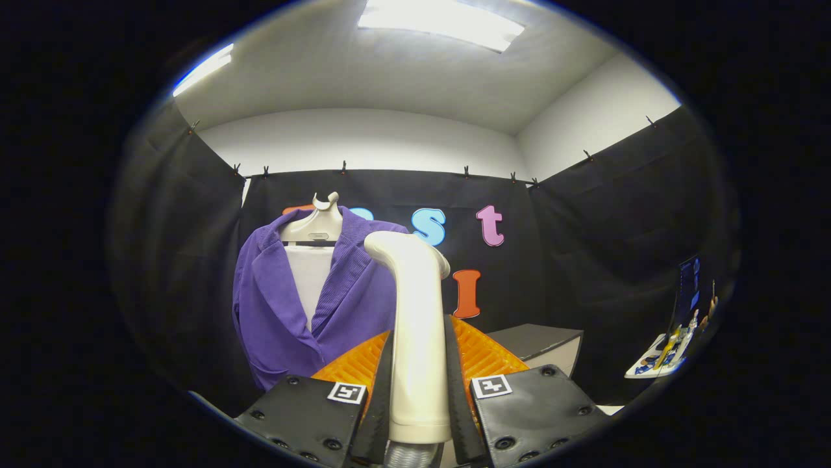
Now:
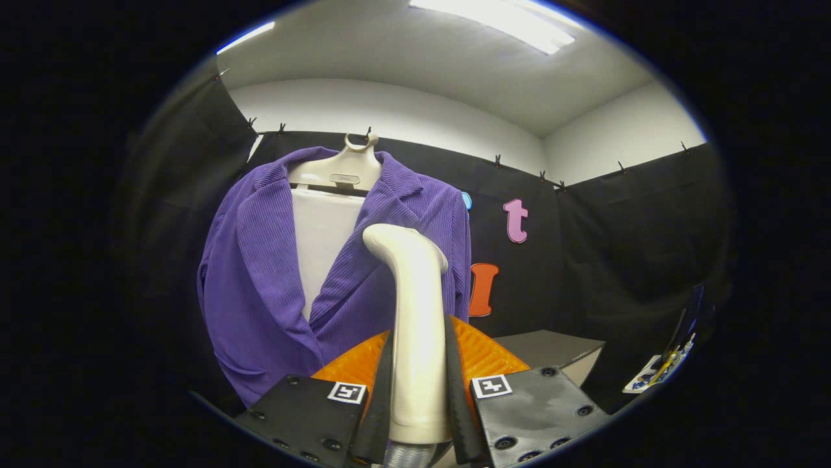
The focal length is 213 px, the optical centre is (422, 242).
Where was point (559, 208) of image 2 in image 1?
[534, 205]
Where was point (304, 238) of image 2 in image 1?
[300, 279]
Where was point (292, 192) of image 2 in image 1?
[285, 249]
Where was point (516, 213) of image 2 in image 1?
[490, 219]
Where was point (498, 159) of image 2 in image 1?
[467, 170]
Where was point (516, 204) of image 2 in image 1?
[489, 210]
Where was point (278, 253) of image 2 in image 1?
[286, 291]
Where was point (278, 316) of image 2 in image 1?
[291, 329]
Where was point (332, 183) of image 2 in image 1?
[311, 239]
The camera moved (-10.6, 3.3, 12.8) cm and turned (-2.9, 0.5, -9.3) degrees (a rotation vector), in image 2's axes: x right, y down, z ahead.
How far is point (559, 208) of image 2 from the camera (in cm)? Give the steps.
In image 1: (534, 205)
Lens distortion: too large to triangulate
Estimated depth ≈ 128.6 cm
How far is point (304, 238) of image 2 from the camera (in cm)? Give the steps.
In image 1: (300, 279)
Lens distortion: too large to triangulate
Estimated depth ≈ 25.0 cm
